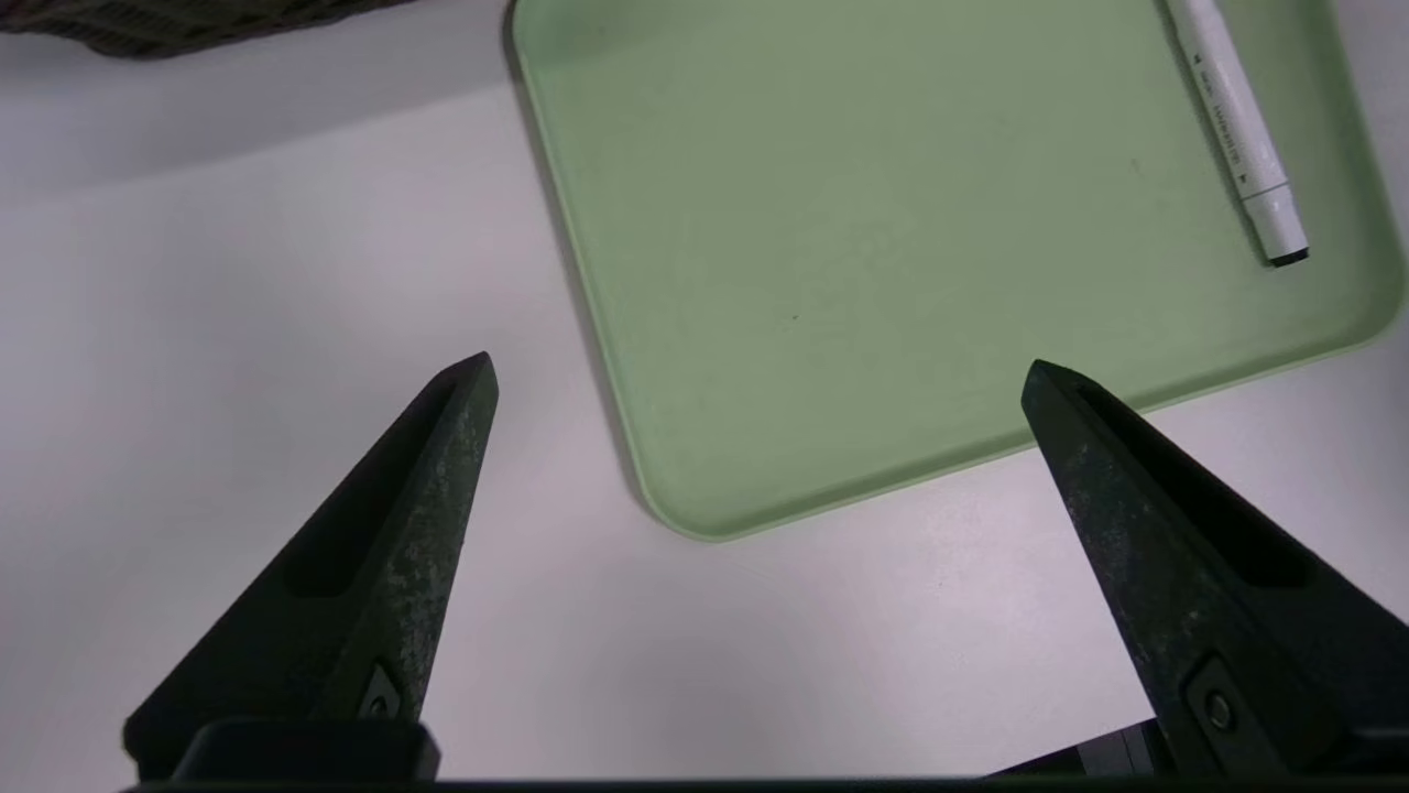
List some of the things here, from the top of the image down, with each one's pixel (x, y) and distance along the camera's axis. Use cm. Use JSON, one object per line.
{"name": "white marker", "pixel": [1260, 180], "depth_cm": 32.9}
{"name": "green tray", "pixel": [826, 251], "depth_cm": 32.8}

